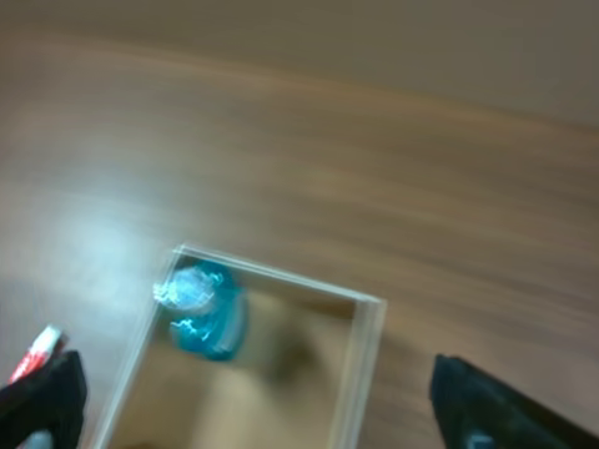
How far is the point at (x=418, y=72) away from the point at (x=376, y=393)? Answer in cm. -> 38.5cm.
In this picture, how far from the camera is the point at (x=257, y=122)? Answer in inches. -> 21.6in.
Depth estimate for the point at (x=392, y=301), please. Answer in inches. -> 17.8in.
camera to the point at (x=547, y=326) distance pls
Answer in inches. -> 17.4in.
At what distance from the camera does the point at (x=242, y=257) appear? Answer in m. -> 0.472m.
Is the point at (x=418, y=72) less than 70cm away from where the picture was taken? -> Yep.
